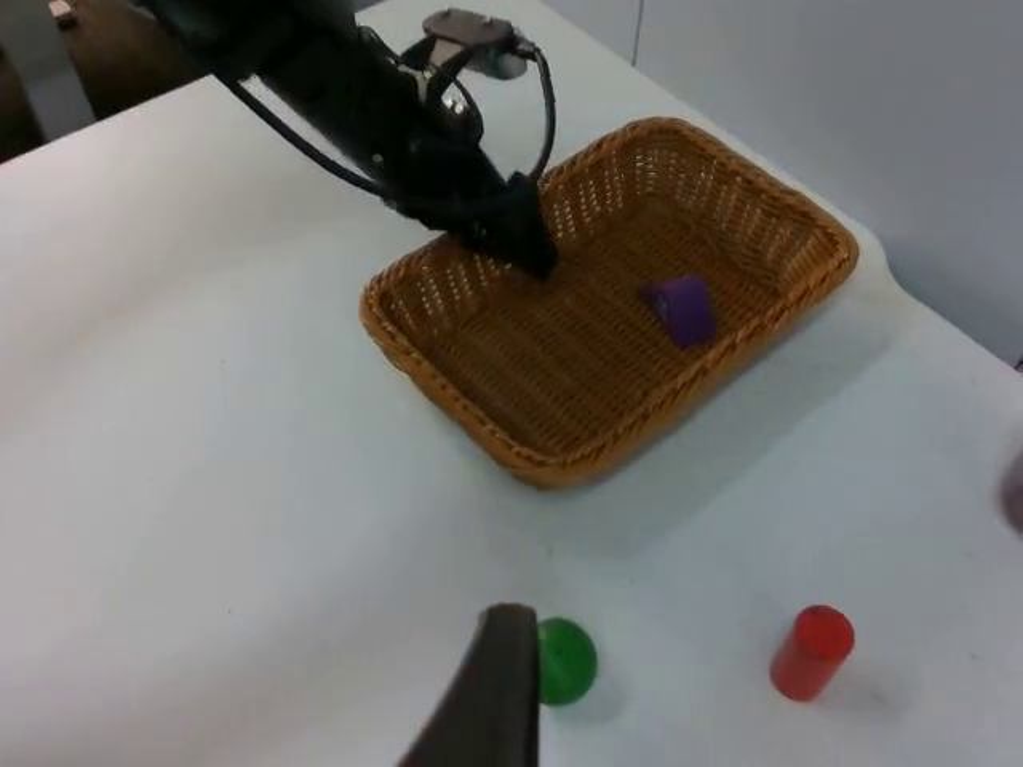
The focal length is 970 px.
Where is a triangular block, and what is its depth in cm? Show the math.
Location: (683, 309)
Edges: (672, 279), (686, 349)
Apparent span = sqrt((686 - 672)**2 + (349 - 279)**2) = 71 px
Real span ~ 4.9 cm
Distance = focal length * real span / apparent span = 970 * 4.9 / 71 = 66.9 cm
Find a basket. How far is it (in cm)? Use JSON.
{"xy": [606, 302], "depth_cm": 69.8}
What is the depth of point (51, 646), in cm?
54.1
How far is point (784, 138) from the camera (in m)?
0.791
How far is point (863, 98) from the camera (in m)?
0.710
